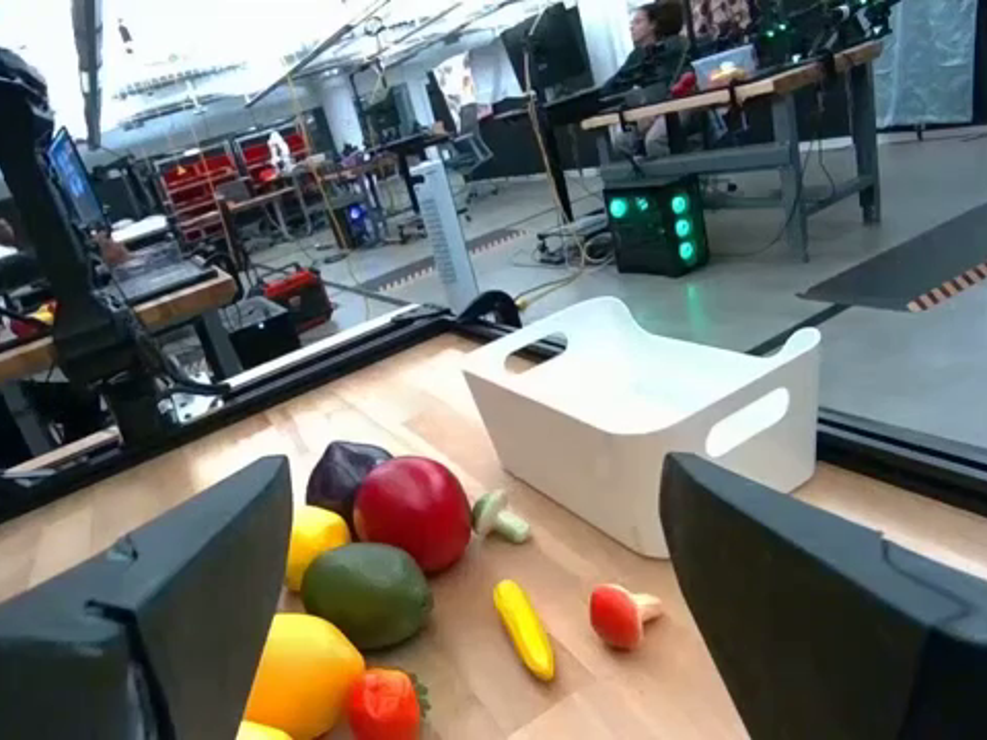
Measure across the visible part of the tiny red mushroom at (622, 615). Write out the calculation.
True size ≈ 2.5 cm
Endpoints: (614, 647), (629, 592)
Size in pixels = √((629 - 614)² + (647 - 592)²) = 57 px
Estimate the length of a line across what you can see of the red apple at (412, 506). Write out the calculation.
True size ≈ 7.0 cm
Endpoints: (362, 481), (470, 537)
Size in pixels = √((470 - 362)² + (537 - 481)²) = 122 px
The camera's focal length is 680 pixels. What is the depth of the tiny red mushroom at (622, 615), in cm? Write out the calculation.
Depth = focal length × true size / size in pixels = 680 × 2.5 / 57 = 29.8 cm
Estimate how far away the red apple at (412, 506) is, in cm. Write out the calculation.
Depth = focal length × true size / size in pixels = 680 × 7.0 / 122 = 39.0 cm
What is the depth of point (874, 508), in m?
0.34
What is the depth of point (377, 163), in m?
5.10
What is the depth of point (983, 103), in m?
3.89
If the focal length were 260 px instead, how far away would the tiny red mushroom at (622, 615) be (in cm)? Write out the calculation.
Depth = focal length × true size / size in pixels = 260 × 2.5 / 57 = 11.4 cm
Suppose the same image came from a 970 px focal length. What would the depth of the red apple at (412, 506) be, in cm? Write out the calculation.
Depth = focal length × true size / size in pixels = 970 × 7.0 / 122 = 55.7 cm
